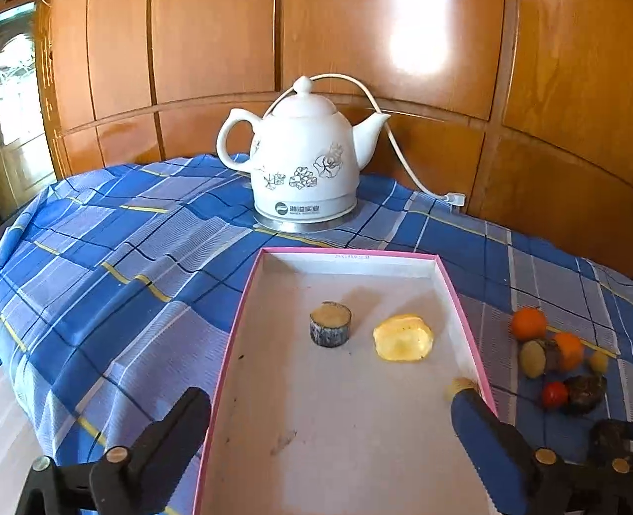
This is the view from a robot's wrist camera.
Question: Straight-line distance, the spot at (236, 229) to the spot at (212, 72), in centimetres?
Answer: Roughly 41.6 centimeters in a straight line.

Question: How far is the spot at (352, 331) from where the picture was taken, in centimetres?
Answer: Its depth is about 26.3 centimeters.

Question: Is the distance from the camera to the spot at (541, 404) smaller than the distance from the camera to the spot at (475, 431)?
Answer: nope

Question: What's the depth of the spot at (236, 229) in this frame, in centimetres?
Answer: Roughly 41.2 centimeters.

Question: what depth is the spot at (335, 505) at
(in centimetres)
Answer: 14.3 centimeters, roughly.

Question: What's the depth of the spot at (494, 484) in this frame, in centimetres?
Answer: The depth is 5.8 centimeters.

